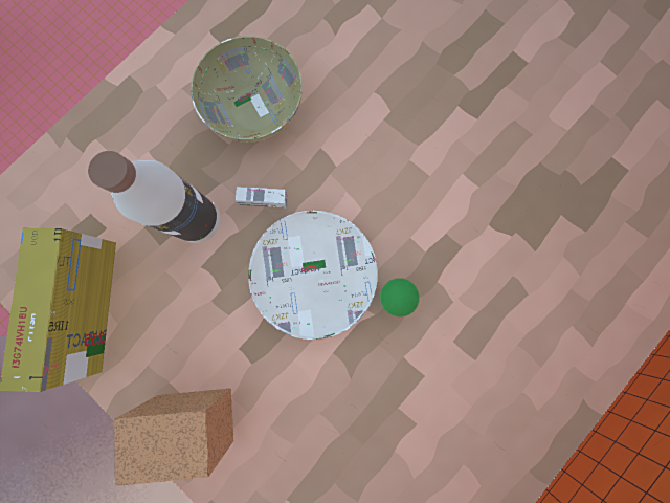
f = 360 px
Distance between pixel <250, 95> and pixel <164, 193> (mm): 221 millimeters
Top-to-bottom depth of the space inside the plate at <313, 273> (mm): 10 millimeters
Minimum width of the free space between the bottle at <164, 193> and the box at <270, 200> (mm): 28 millimeters
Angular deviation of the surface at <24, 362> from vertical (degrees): 90 deg
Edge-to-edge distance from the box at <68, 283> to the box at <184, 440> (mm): 74 millimeters
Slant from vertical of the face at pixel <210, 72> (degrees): 30 deg
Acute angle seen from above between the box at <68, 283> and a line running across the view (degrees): 88 deg
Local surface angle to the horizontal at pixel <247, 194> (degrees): 0 deg
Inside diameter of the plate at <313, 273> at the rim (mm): 156 millimeters
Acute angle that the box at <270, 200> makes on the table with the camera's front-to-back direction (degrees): 88 deg
